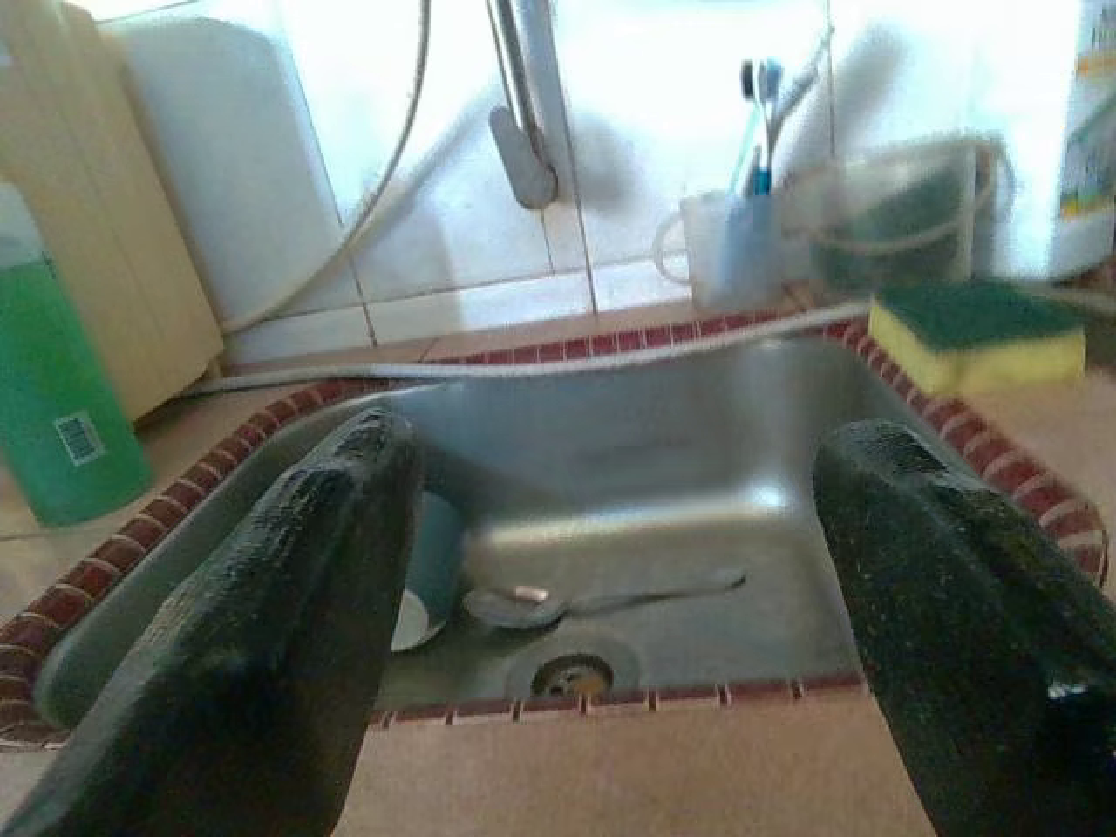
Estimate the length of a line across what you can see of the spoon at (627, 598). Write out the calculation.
Real span ≈ 17.8 cm
Opposite edges: (468, 611), (722, 591)
Span in pixels = sqrt((722 - 468)^2 + (611 - 591)^2) = 255 px
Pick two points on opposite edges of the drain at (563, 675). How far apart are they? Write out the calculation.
Real span ≈ 5.0 cm
Opposite edges: (533, 677), (612, 673)
Span in pixels = sqrt((612 - 533)^2 + (677 - 673)^2) = 79 px
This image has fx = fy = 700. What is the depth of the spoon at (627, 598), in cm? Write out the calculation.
Depth = focal length * real span / span in pixels = 700 * 17.8 / 255 = 48.9 cm
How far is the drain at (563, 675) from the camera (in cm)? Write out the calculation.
Depth = focal length * real span / span in pixels = 700 * 5.0 / 79 = 44.3 cm
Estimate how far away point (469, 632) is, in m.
0.490
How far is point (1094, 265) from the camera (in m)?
0.463
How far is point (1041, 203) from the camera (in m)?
0.432
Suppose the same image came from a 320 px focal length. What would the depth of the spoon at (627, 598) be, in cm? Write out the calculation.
Depth = focal length * real span / span in pixels = 320 * 17.8 / 255 = 22.3 cm
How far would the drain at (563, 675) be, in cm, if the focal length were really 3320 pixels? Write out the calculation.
Depth = focal length * real span / span in pixels = 3320 * 5.0 / 79 = 210.1 cm
